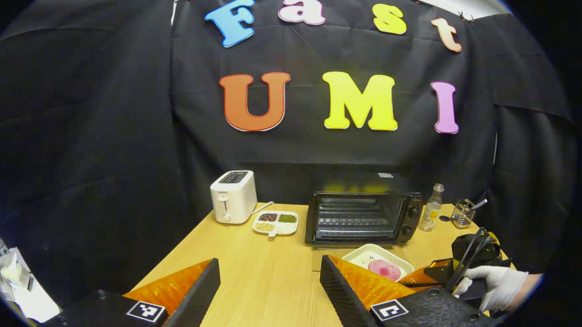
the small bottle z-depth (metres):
0.581
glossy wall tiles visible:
0
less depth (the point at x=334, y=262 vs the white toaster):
point at x=334, y=262
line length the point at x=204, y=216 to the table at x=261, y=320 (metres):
0.798
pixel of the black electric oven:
x=360, y=218
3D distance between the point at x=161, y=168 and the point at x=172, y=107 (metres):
0.322
